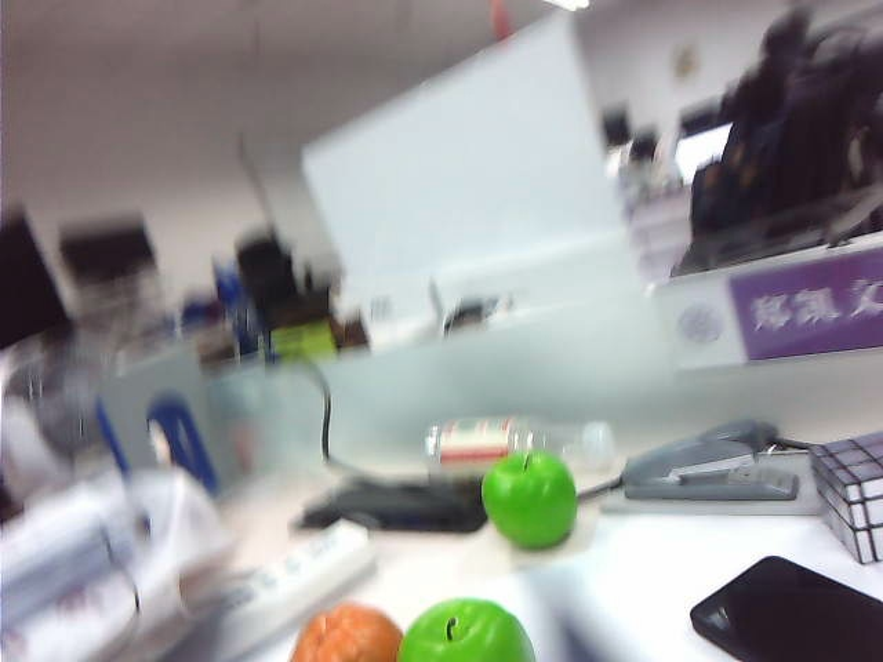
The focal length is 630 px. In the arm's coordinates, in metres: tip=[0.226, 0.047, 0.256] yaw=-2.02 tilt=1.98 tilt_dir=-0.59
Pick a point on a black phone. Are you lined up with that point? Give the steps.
Black phone: pixel (787, 614)
Where the gripper would land if lowered straight down: below the picture
Offset right in the picture ~ 0.143 m
Offset up in the picture ~ 0.256 m
Picture right, in the arm's axes = (cos(yaw), sin(yaw)) = (cos(-2.02), sin(-2.02)) = (-0.434, -0.901)
Picture up, in the arm's axes = (-sin(yaw), cos(yaw)) = (0.901, -0.434)
Move = offset right * picture right + offset up * picture up = 0.143 * (-0.434, -0.901) + 0.256 * (0.901, -0.434) = (0.169, -0.240) m
Target = tip + move = (0.226, 0.047) + (0.169, -0.240) = (0.395, -0.193) m
Distance to move = sqrt(0.169**2 + (-0.240)**2) = 0.294 m
Lined up (within 0.02 m)? 0.294 >= 0.02, so no
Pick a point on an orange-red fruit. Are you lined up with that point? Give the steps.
Orange-red fruit: pixel (346, 639)
Where the gripper would land if lowered straight down: below the picture
Offset right in the picture ~ -0.109 m
Offset up in the picture ~ 0.261 m
Picture right, in the arm's axes = (cos(yaw), sin(yaw)) = (cos(-2.02), sin(-2.02)) = (-0.434, -0.901)
Picture up, in the arm's axes = (-sin(yaw), cos(yaw)) = (0.901, -0.434)
Move = offset right * picture right + offset up * picture up = -0.109 * (-0.434, -0.901) + 0.261 * (0.901, -0.434) = (0.282, -0.015) m
Target = tip + move = (0.226, 0.047) + (0.282, -0.015) = (0.508, 0.032) m
Distance to move = sqrt(0.282**2 + (-0.015)**2) = 0.282 m
Lined up (within 0.02 m)? 0.282 >= 0.02, so no
